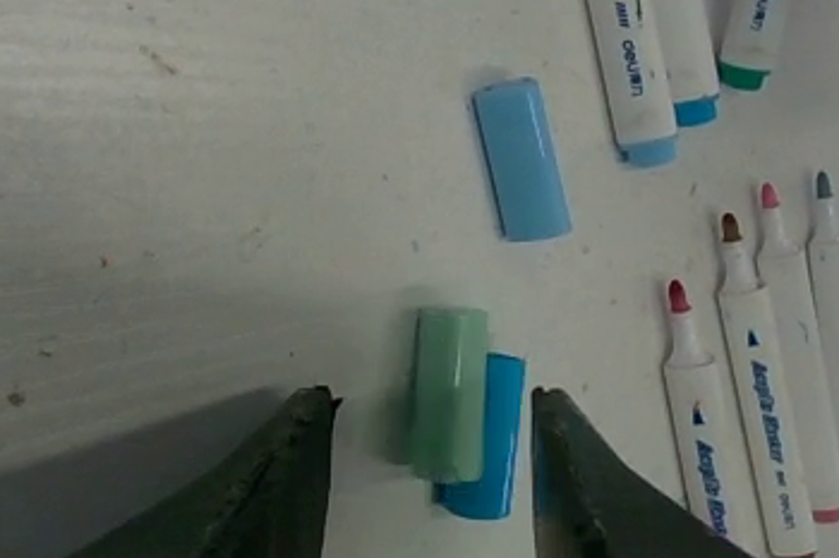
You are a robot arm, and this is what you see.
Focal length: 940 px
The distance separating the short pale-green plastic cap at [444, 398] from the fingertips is 1.9 cm.
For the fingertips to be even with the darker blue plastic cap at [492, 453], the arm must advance 0.6 cm.
